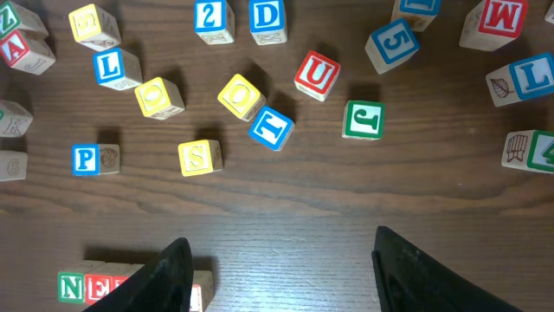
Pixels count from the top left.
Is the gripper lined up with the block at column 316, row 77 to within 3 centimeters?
no
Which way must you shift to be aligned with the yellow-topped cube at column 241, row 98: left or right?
left
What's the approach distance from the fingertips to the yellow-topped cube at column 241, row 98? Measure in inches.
6.9 inches
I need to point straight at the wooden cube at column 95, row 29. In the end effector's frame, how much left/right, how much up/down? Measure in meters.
0.175 meters left, 0.070 meters up
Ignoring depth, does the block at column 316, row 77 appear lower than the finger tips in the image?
no
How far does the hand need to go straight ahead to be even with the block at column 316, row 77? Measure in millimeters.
172 millimeters
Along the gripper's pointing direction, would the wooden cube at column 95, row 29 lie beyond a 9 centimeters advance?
yes
